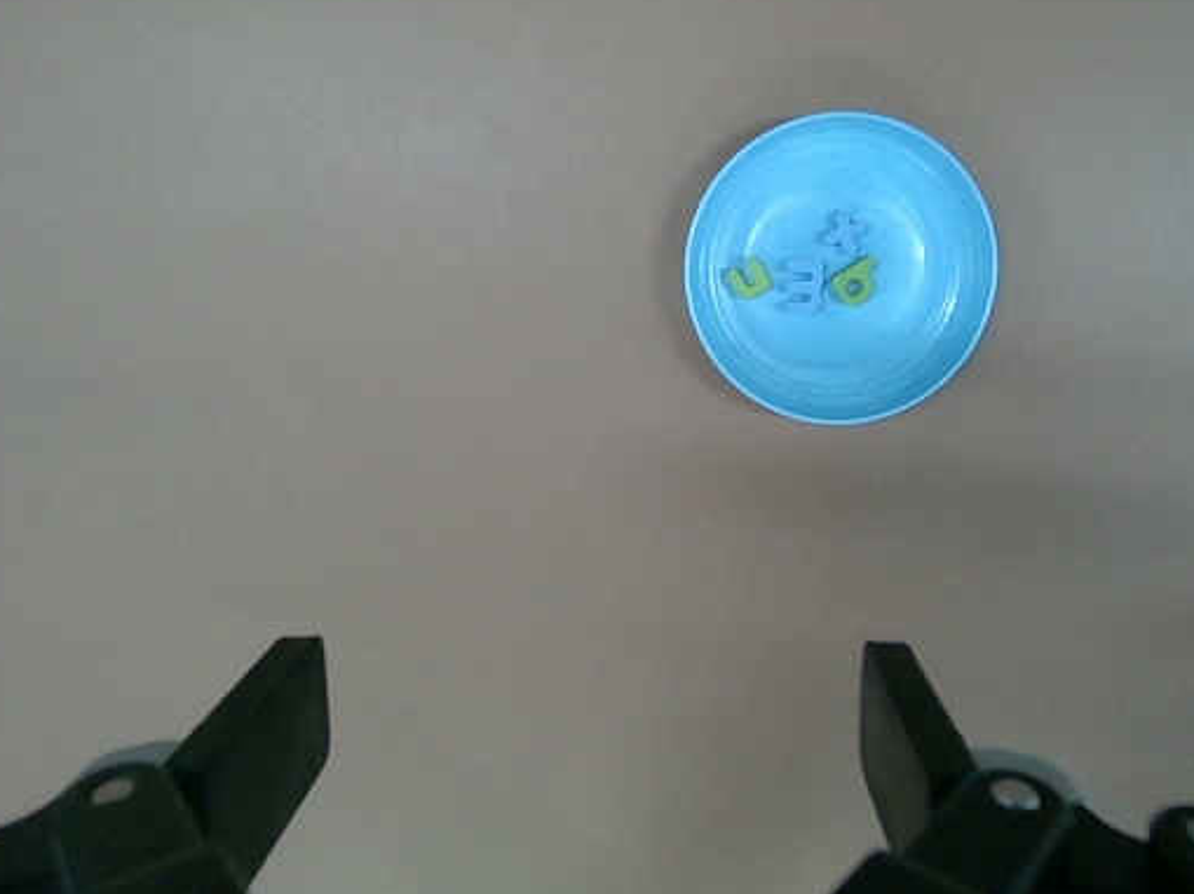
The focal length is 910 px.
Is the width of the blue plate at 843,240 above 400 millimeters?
nope
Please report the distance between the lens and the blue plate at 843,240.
about 59.7 centimeters
